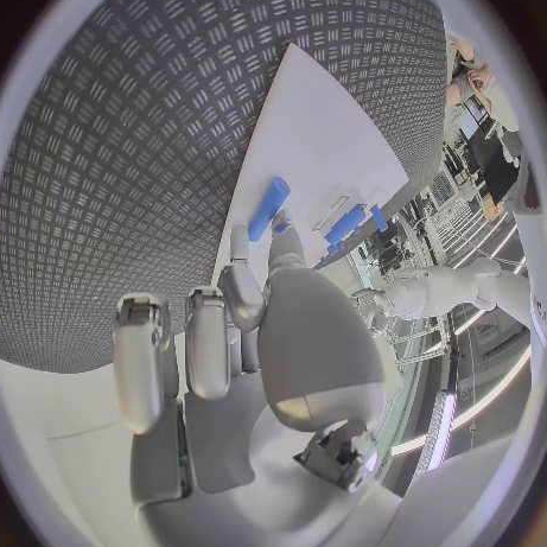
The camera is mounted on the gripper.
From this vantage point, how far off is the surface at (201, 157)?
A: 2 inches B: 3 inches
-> B
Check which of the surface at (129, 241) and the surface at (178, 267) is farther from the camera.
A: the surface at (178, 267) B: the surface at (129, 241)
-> A
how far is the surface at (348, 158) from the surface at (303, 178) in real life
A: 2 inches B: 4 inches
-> A
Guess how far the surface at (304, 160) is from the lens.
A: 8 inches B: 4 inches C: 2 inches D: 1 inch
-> B
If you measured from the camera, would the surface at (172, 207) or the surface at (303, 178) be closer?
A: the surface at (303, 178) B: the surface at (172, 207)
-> B
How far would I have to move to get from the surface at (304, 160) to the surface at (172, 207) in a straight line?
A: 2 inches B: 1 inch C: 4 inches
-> C
